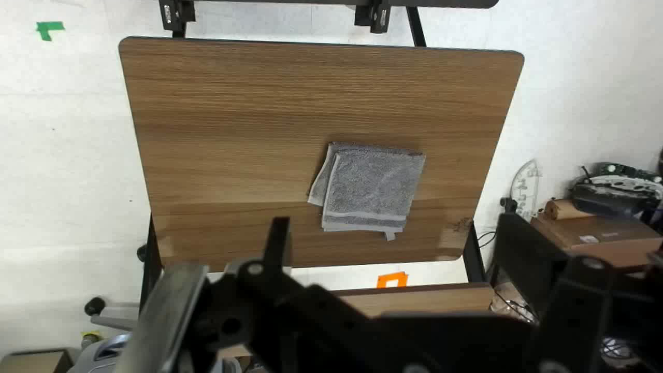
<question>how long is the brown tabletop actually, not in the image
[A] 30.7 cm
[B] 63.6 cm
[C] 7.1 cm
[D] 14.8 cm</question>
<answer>[B] 63.6 cm</answer>
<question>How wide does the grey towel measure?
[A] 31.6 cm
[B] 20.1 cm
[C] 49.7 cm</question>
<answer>[B] 20.1 cm</answer>
